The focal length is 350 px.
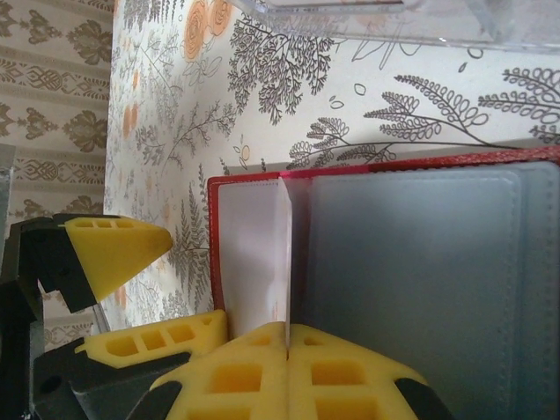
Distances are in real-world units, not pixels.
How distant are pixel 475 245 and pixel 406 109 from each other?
0.132ft

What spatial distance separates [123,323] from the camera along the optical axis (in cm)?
38.9

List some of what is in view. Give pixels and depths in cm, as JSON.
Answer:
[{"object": "credit card", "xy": [284, 254], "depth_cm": 12.2}, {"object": "card holder", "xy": [413, 262], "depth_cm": 8.3}]

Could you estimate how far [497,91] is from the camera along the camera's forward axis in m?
0.073

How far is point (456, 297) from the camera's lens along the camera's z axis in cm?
7.5

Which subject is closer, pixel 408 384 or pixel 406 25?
pixel 408 384

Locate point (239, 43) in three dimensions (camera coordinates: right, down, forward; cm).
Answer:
(-2.0, -8.3, 17.1)

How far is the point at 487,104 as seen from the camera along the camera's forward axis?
0.244 ft

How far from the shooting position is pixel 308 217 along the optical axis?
112 mm

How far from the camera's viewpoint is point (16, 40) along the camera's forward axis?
49.9 centimetres

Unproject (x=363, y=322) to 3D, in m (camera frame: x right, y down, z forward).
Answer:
(0.023, 0.031, 0.095)

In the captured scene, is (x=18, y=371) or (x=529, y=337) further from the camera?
(x=18, y=371)

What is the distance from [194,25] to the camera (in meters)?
0.225

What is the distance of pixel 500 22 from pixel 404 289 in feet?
0.208

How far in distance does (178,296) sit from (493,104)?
21.8 centimetres

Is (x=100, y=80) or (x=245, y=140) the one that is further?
(x=100, y=80)

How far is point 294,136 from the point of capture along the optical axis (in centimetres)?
13.2
